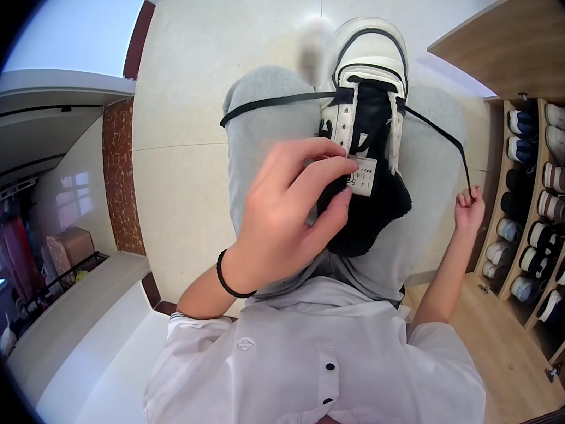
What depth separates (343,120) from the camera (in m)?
0.178

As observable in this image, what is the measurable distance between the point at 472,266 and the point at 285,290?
31.54 inches

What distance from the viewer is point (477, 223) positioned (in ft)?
1.063

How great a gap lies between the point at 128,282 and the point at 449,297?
1.247 meters

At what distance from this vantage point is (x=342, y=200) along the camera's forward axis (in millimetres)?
170

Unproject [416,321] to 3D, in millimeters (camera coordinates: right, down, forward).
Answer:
(268, 225, 341)

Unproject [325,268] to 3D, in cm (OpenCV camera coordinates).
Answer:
(7.7, 10.4, 38.6)

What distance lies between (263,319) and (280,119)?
0.256 m

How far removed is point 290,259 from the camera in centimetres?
17.5

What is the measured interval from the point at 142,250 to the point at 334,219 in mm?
1127

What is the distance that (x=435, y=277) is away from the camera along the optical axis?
0.355 meters

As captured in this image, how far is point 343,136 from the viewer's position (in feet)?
0.590

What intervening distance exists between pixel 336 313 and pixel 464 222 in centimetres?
33.0

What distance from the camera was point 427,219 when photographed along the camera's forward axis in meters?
0.221

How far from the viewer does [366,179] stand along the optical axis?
0.205 metres

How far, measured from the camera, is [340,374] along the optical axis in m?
0.185

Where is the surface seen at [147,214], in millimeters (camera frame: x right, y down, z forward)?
(-641, 12, 886)

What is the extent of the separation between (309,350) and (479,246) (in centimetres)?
89.5
